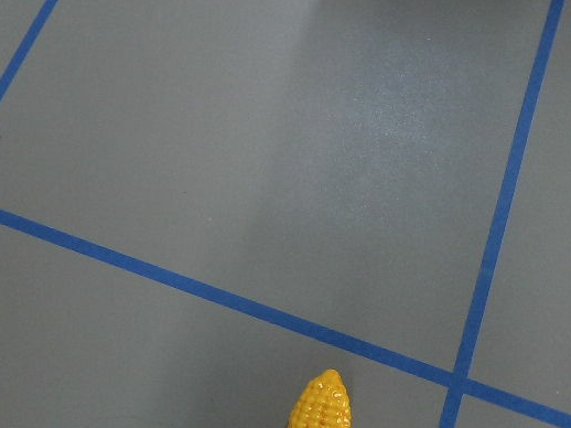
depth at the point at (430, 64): 40 centimeters
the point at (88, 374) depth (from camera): 35 centimeters
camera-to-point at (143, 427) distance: 35 centimeters
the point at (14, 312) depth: 37 centimeters
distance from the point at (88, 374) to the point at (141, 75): 23 centimeters
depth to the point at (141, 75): 40 centimeters
